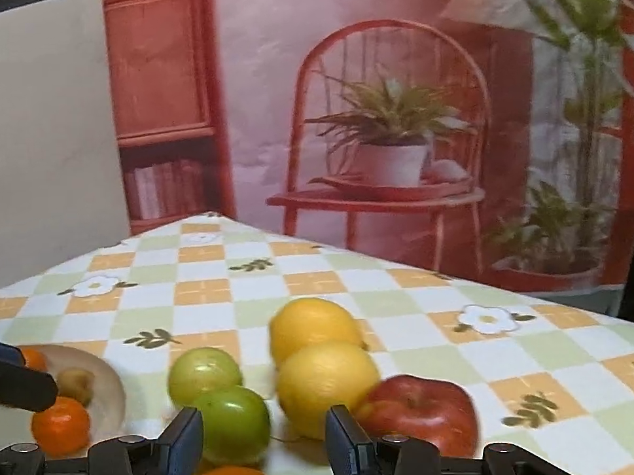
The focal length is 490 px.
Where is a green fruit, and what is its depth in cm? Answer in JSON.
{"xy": [205, 369], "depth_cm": 29.0}
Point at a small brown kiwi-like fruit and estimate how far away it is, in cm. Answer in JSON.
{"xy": [74, 381], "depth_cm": 30.5}
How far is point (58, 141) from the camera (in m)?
1.139
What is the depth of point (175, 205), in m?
0.922
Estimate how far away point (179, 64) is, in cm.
80.7
